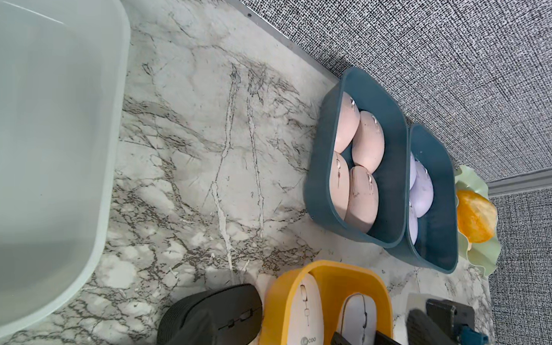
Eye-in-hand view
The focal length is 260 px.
<question>Does point 266,7 or the translucent white tub at 9,140 sit farther from the camera?
A. point 266,7 B. the translucent white tub at 9,140</question>
<answer>A</answer>
<question>I'm wondering how far point 425,290 is from the translucent white tub at 9,140.
A. 302 millimetres B. 577 millimetres C. 158 millimetres</question>
<answer>B</answer>
<question>What's the camera's distance to point 82,218?
A. 506 millimetres B. 2424 millimetres C. 231 millimetres D. 1107 millimetres</question>
<answer>C</answer>
<question>Need depth of point 323,300 from the camera.
A. 325 millimetres B. 587 millimetres</question>
<answer>A</answer>
